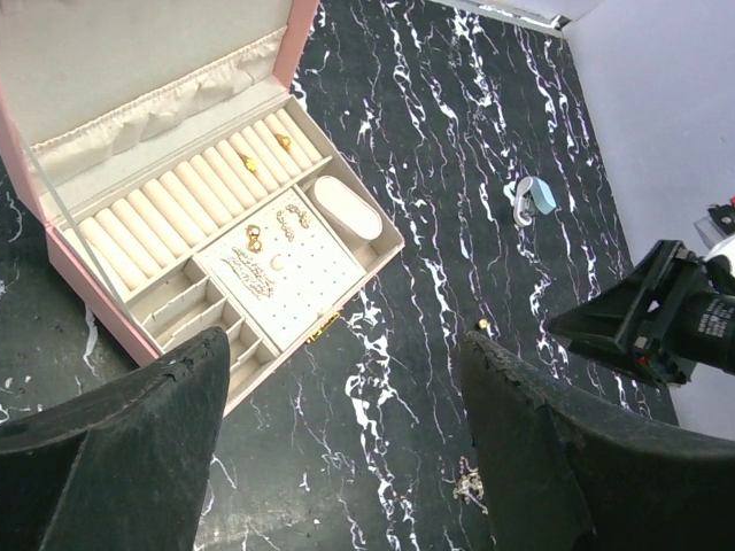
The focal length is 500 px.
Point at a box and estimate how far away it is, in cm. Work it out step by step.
Position in the image: (218, 226)
Endpoints: (43, 223), (308, 117)
Span in pixels = √((308 - 43)² + (223 - 117)²) = 285 px
Physical span ≈ 22.7 cm
Depth = focal length · physical span / span in pixels = 500 · 22.7 / 285 = 39.8 cm
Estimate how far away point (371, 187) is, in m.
0.555
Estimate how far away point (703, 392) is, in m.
0.732
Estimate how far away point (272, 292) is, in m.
0.380
